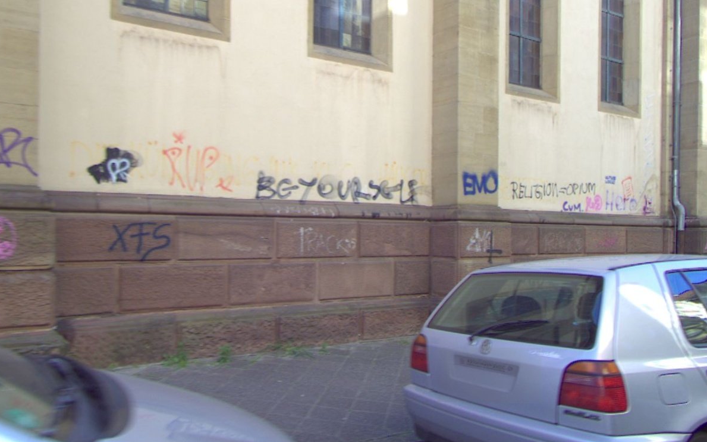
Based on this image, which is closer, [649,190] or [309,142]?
[309,142]

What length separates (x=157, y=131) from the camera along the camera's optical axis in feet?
20.1

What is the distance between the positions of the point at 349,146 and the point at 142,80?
2785 millimetres

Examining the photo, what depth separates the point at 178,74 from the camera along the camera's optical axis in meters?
6.27

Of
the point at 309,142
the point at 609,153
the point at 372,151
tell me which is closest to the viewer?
the point at 309,142

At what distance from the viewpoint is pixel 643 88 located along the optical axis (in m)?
11.8

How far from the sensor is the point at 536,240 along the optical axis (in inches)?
381

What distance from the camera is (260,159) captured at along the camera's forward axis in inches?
269

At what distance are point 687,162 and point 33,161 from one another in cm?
1138

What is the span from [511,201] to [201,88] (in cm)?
533

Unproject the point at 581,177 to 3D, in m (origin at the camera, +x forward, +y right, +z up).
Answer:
(10.60, 3.91, 0.72)

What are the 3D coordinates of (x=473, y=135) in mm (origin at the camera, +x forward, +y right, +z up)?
(8274, 1627, 1120)

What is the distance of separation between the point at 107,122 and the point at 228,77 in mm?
1480

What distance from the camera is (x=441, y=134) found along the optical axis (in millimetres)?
8232

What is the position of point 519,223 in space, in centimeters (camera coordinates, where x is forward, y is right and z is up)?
(942, 256, -4)

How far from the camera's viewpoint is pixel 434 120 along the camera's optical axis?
830 cm

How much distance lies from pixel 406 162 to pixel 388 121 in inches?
24.6

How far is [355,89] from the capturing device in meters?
7.70

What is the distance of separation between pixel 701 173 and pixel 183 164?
10.3m

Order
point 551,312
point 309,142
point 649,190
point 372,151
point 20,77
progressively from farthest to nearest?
1. point 649,190
2. point 372,151
3. point 309,142
4. point 20,77
5. point 551,312

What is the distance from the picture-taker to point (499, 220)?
27.6 ft

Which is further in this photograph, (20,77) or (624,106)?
(624,106)

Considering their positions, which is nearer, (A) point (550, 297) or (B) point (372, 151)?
(A) point (550, 297)
